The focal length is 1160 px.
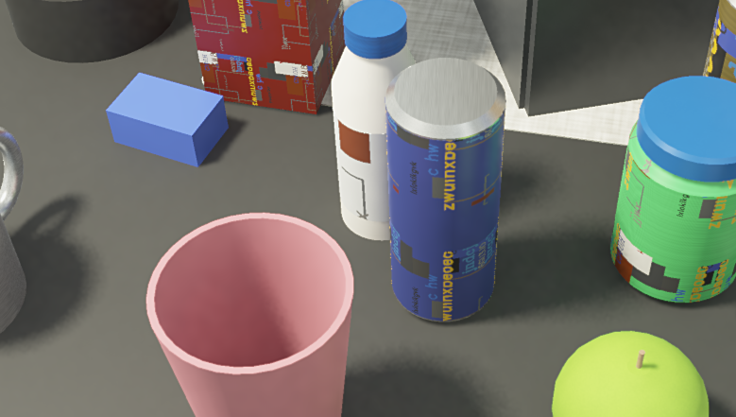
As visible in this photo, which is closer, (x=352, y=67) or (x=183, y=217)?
(x=352, y=67)

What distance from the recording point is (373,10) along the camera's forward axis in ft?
1.801

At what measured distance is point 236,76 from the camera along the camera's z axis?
689 mm

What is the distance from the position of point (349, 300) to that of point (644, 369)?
0.132 metres

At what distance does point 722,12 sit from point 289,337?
258mm

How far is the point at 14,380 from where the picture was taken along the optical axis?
0.571 metres

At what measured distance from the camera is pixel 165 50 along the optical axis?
74.5cm

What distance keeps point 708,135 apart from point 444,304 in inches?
5.87

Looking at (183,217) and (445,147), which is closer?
(445,147)

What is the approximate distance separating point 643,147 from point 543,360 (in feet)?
0.378

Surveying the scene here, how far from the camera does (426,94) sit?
0.504 metres

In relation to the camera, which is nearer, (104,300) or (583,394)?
(583,394)

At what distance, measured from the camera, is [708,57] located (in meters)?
0.583

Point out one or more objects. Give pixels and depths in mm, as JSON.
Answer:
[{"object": "can", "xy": [444, 185], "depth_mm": 510}, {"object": "jar", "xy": [691, 187], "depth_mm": 527}, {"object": "bottle", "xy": [366, 111], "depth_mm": 559}, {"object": "cup", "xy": [253, 320], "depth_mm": 525}]

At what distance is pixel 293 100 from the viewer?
69.2 cm

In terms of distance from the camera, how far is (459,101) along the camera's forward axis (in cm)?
49.9

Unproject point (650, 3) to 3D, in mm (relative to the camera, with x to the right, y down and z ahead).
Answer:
(157, -114, 642)

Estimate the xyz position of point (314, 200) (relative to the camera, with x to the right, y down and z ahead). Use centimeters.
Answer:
(-3.0, -0.4, 64.8)
